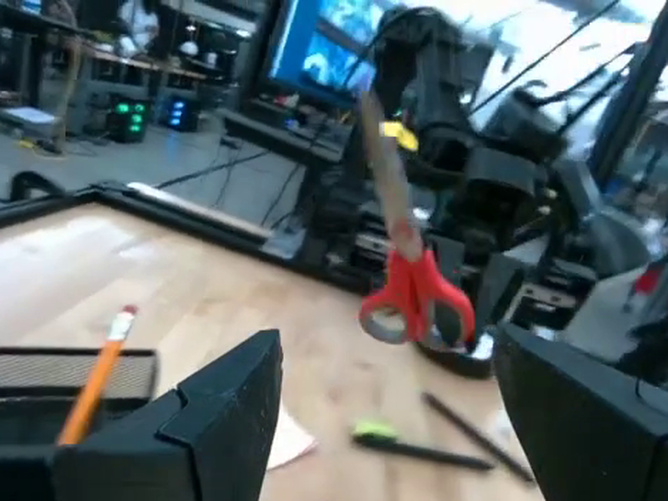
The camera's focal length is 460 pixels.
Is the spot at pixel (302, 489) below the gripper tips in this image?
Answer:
Yes.
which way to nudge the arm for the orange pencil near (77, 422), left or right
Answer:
Left, that's it.
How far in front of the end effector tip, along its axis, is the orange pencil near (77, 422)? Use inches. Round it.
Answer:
Roughly 3 inches ahead of the tips.
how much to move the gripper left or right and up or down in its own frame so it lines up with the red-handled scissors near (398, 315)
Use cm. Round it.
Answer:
Move the gripper 2 centimetres right and 7 centimetres down.
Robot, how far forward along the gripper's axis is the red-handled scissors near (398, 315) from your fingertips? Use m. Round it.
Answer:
Looks like 0.16 metres.
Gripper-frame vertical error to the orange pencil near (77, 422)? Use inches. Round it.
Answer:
The gripper's vertical error to the orange pencil near (77, 422), expressed in its own frame, is 3 inches down.
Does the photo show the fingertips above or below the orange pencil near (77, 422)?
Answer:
In the photo, the fingertips are above the orange pencil near (77, 422).
